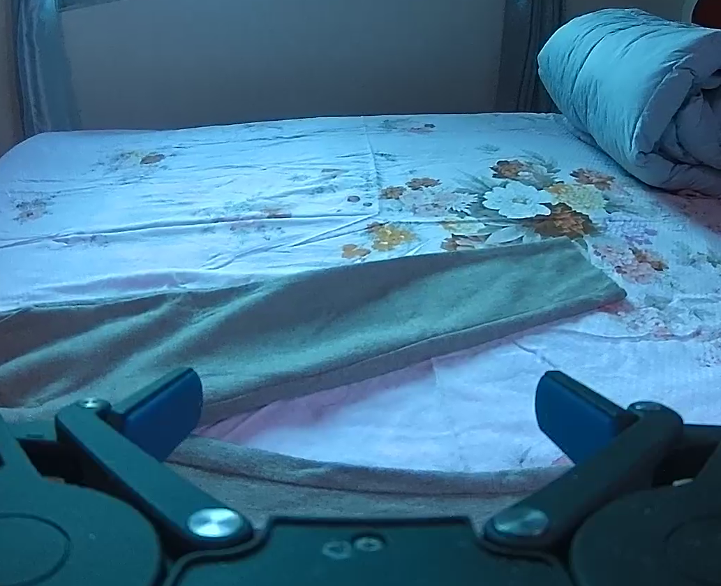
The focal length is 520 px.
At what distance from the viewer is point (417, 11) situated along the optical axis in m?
1.559

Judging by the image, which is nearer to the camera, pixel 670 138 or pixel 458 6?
pixel 670 138

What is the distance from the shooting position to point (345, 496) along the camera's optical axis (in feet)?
1.204

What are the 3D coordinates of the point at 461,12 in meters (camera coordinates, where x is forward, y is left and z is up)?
(1.574, -0.343, 0.953)

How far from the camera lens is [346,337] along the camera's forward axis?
548 millimetres

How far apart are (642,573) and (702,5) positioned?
1610 mm

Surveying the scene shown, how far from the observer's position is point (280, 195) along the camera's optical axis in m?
0.860

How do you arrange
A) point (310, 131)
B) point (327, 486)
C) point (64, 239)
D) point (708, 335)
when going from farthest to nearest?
1. point (310, 131)
2. point (64, 239)
3. point (708, 335)
4. point (327, 486)

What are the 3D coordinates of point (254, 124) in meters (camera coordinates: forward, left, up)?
(1.253, 0.272, 0.423)

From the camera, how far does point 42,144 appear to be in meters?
1.175

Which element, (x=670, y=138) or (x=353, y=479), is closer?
(x=353, y=479)

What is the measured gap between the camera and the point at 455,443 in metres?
0.433

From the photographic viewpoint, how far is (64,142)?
1.191 meters

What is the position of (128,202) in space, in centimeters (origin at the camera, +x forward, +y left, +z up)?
(86.9, 42.3, 15.8)

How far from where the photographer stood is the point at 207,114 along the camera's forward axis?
64.85 inches

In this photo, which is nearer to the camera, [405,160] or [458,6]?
[405,160]

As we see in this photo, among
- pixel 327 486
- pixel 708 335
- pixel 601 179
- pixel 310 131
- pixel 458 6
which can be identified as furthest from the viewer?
pixel 458 6

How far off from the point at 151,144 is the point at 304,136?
38.6 centimetres

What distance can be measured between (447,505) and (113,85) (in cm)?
175.7

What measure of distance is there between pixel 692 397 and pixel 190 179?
2.937 feet

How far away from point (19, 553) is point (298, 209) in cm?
78.3

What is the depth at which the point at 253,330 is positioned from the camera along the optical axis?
546mm

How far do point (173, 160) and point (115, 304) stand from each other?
1.913ft
